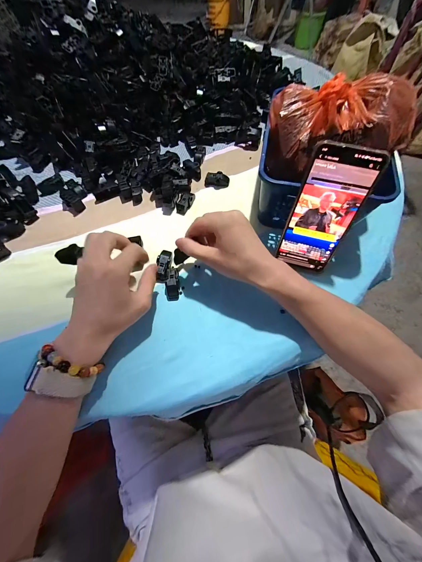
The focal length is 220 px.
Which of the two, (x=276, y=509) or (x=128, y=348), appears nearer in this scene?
(x=128, y=348)

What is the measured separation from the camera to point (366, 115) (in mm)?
281

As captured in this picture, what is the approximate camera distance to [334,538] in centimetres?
25.9

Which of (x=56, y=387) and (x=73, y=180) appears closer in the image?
(x=56, y=387)

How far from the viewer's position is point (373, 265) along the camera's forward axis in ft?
1.136

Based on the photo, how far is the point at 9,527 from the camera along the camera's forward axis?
0.654 ft

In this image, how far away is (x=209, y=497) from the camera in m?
0.383

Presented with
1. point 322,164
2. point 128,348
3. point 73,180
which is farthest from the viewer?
point 73,180

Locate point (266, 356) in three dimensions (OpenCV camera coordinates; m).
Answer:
(0.073, 0.100, 0.285)

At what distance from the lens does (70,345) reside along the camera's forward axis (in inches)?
9.04

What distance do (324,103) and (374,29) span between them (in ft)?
5.795

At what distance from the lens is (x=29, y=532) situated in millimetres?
207

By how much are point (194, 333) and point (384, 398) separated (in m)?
0.249

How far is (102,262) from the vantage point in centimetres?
23.6

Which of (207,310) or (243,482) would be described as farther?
(243,482)

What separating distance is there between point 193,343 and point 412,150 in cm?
266.0

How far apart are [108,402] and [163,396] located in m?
0.064

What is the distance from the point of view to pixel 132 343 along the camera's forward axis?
283 mm

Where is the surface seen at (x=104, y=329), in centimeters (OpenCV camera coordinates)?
(-11.4, 5.2, 23.2)

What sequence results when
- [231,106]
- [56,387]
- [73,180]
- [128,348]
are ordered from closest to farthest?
[56,387]
[128,348]
[73,180]
[231,106]

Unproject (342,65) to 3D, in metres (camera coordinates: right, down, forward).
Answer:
(0.905, -1.491, 1.505)

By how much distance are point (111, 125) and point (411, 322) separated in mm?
1616

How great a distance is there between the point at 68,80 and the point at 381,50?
200.5 centimetres
